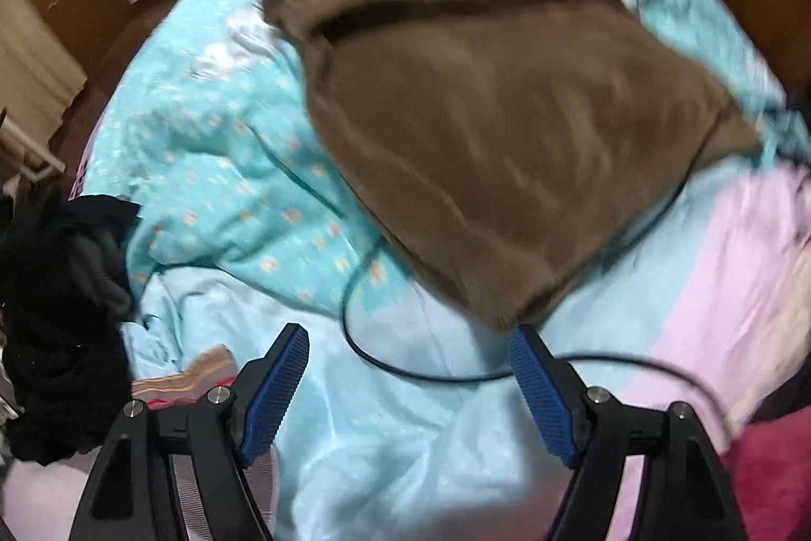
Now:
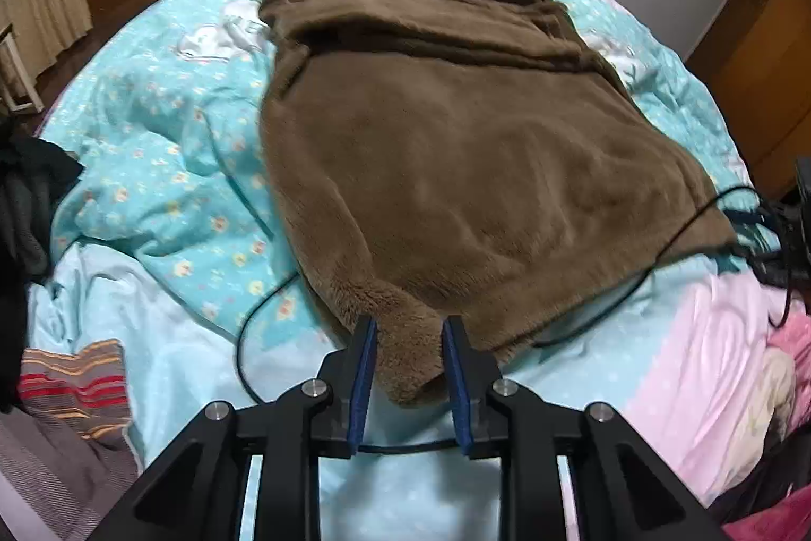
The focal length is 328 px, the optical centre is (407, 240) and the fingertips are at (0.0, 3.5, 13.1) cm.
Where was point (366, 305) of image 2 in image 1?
[462, 253]
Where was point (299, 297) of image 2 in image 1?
[389, 262]
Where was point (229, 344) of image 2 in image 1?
[328, 319]
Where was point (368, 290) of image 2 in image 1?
[462, 239]
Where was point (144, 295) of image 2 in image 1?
[237, 298]
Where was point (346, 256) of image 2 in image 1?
[437, 213]
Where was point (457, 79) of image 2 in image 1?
[473, 35]
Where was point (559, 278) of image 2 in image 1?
[606, 203]
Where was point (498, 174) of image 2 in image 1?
[533, 117]
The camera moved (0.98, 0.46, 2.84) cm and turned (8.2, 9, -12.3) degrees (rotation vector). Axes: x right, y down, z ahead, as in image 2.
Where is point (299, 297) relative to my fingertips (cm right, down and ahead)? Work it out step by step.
Match in image 1: (389, 262)
Lens distortion: too large to triangulate
Depth ~ 17.6 cm
Right of the camera ~ -6.1 cm
Down from the camera ~ 3.2 cm
Offset = (right, down, depth) - fingertips = (-6.1, 3.2, 17.6) - (0.0, 3.5, 13.1) = (-6.1, -0.3, 4.5) cm
Between the fingers? no
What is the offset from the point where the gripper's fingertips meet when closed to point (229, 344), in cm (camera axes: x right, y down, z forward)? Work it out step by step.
Match in image 1: (328, 319)
Lens distortion: too large to triangulate
Depth ~ 20.0 cm
Right of the camera ~ -12.7 cm
Down from the camera ~ 7.4 cm
Offset = (right, down, depth) - fingertips = (-12.7, 7.4, 20.0) - (0.0, 3.5, 13.1) = (-12.7, 3.9, 6.9) cm
Between the fingers? no
